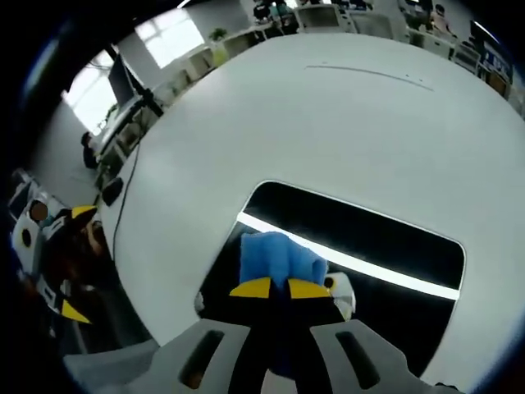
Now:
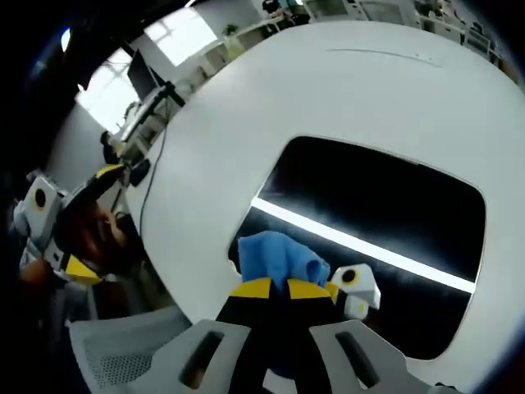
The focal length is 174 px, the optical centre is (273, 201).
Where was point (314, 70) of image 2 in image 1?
[292, 90]
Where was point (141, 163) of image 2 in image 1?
[114, 182]
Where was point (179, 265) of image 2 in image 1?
[151, 299]
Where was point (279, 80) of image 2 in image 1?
[254, 100]
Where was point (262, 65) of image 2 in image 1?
[240, 79]
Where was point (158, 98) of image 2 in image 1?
[135, 108]
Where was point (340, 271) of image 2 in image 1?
hidden
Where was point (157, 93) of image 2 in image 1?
[133, 103]
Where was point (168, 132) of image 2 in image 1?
[142, 147]
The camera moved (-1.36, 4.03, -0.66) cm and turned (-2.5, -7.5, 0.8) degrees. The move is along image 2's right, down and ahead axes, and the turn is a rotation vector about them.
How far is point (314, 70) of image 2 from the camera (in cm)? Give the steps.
In image 1: (292, 90)
Lens distortion: too large to triangulate
Depth by eye ~ 25.7 cm
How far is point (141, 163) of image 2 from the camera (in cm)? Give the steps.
In image 1: (114, 182)
Lens distortion: too large to triangulate
Depth by eye ~ 37.6 cm
